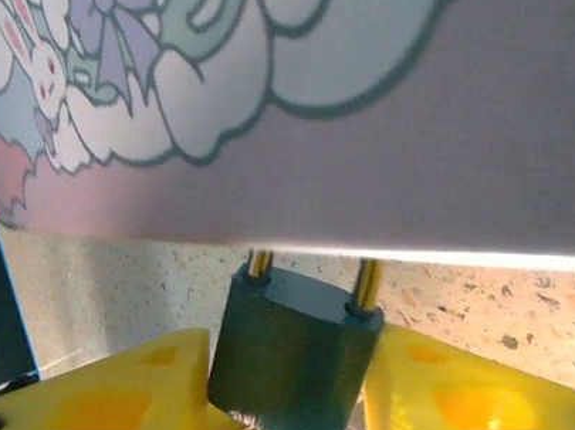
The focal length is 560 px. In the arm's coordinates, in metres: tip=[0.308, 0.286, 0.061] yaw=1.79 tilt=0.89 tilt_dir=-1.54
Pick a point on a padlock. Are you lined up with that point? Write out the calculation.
Padlock: at (297, 341)
Where the gripper would land, going straight down: (287, 354)
Error right in the picture ≈ 0.011 m
Error up in the picture ≈ 0.012 m
Picture right, in the arm's axes = (cos(yaw), sin(yaw)) = (cos(1.79), sin(1.79)) = (-0.217, 0.976)
Picture up, in the arm's axes = (-sin(yaw), cos(yaw)) = (-0.976, -0.217)
Move = error right × picture right + error up × picture up = 0.011 × (-0.217, 0.976) + 0.012 × (-0.976, -0.217) = (-0.014, 0.008) m
Target = tip + move = (0.308, 0.286) + (-0.014, 0.008) = (0.294, 0.294) m
Distance to move = √((-0.014)² + 0.008²) = 0.016 m
Lined up (within 0.02 m)? 0.016 < 0.02, so yes
